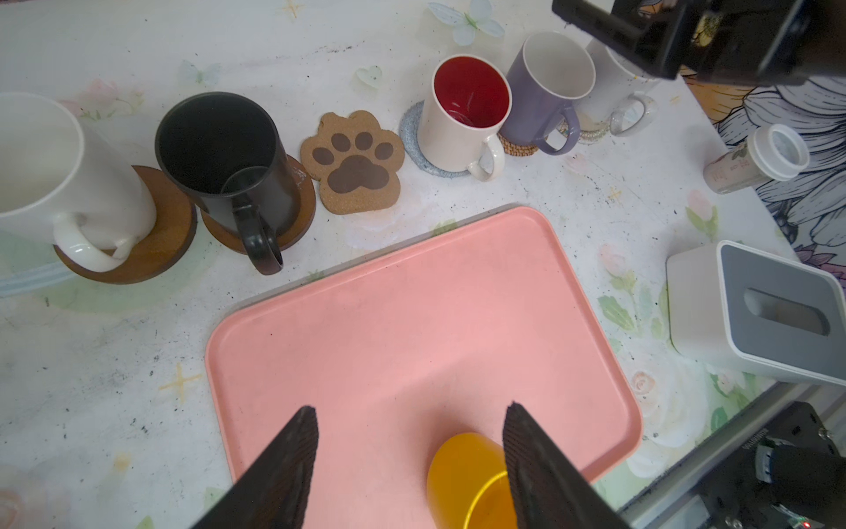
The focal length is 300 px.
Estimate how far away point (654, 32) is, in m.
0.126
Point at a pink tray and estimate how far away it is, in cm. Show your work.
Pixel: (412, 298)
Endpoints: (228, 463), (600, 328)
Size in the image = √((600 − 228)² + (463 − 328)²) = 396 px
Physical size ≈ 38.3 cm
Distance = focal length × physical size ÷ size in the image = 300 × 38.3 ÷ 396 = 29.0 cm
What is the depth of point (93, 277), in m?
0.257
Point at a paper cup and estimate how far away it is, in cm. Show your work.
Pixel: (755, 160)
Endpoints: (749, 134), (760, 184)
Size in the image = √((760 − 749)² + (184 − 134)²) = 51 px
Physical size ≈ 6.3 cm
Distance = focal length × physical size ÷ size in the image = 300 × 6.3 ÷ 51 = 37.1 cm
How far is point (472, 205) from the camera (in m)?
0.358
